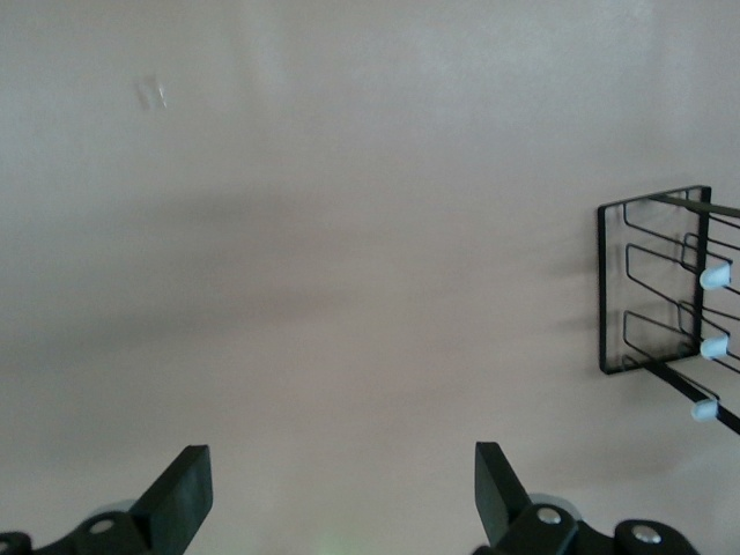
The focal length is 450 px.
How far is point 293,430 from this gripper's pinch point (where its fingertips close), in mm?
434

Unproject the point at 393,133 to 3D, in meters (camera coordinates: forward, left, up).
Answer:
(0.467, -0.021, 0.155)

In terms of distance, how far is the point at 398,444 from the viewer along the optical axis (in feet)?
1.937

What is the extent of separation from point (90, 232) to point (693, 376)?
0.764 metres

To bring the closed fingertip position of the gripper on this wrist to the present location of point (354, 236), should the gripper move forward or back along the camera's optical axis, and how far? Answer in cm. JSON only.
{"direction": "forward", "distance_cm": 33.3}

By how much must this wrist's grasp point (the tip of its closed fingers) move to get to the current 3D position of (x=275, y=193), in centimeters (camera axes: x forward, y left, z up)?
(31.1, 9.3, 15.6)

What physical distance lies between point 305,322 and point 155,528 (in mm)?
411

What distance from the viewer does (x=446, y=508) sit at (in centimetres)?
63.2

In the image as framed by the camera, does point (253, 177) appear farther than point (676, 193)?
No

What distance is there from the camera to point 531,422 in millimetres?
600

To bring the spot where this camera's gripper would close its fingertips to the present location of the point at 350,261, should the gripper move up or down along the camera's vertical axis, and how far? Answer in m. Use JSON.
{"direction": "up", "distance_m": 0.085}

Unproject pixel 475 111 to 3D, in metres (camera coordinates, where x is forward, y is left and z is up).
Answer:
(0.468, -0.107, 0.179)

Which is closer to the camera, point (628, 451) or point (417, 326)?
point (417, 326)

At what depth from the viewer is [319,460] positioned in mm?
587

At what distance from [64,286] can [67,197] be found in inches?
3.88

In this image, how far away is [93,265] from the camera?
48.1 centimetres

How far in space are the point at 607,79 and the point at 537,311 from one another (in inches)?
10.50

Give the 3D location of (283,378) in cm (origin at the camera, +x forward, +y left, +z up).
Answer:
(54.5, 10.9, -11.7)

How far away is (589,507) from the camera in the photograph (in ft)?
2.158

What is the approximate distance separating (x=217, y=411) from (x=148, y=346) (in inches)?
4.50

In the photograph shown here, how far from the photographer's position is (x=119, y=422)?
54.3 cm

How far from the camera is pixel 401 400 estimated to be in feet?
1.869

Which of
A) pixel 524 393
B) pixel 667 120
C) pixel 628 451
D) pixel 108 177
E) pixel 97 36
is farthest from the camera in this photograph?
pixel 628 451

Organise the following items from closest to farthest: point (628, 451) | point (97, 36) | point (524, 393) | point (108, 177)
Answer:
point (97, 36) < point (108, 177) < point (524, 393) < point (628, 451)

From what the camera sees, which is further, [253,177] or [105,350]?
[105,350]

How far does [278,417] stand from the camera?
561mm

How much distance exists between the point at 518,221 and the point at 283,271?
272 mm
